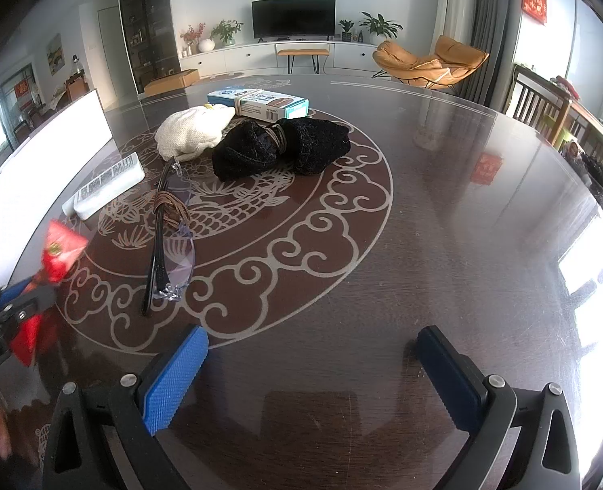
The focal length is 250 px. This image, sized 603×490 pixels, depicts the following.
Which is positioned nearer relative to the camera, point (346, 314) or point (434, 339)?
point (434, 339)

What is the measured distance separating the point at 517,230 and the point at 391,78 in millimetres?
2108

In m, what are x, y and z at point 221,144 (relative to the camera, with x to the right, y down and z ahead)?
(-0.058, -0.073, 0.163)

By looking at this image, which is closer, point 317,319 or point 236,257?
point 317,319

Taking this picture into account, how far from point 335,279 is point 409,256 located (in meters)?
0.05

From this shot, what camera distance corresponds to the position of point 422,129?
0.834 feet

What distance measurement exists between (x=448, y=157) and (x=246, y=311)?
23.8 centimetres

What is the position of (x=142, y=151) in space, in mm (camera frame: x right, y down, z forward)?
(-199, -118, 248)

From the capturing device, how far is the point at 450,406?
64 mm

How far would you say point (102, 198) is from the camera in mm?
179

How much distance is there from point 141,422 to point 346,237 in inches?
5.43

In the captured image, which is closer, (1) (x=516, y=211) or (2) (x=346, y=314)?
(2) (x=346, y=314)

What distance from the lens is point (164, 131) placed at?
0.20 meters

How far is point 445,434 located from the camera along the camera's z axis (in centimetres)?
7.6

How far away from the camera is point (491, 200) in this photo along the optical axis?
0.573 feet

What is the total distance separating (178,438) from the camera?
8.0 centimetres

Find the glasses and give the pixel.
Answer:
(164, 244)

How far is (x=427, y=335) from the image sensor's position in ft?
0.31
